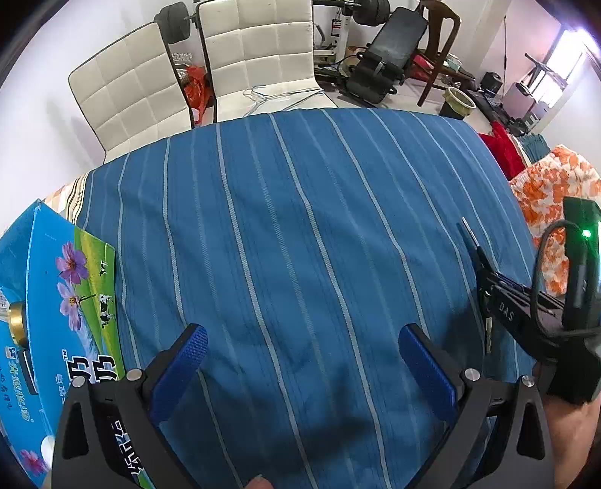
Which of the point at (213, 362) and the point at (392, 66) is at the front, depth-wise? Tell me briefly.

Closer: the point at (213, 362)

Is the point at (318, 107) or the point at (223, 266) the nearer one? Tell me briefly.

the point at (223, 266)

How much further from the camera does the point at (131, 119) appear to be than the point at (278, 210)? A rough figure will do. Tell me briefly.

It's 40 centimeters deeper.

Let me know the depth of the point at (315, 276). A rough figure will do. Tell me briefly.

Somewhere near 19 centimeters.

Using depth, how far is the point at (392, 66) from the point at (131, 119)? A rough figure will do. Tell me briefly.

Approximately 141 centimeters.

